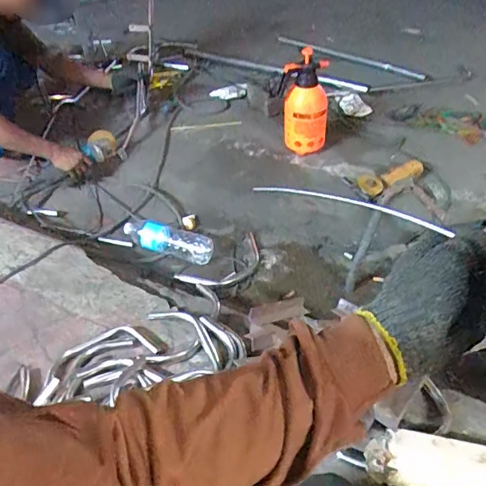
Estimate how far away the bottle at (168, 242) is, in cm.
135.7
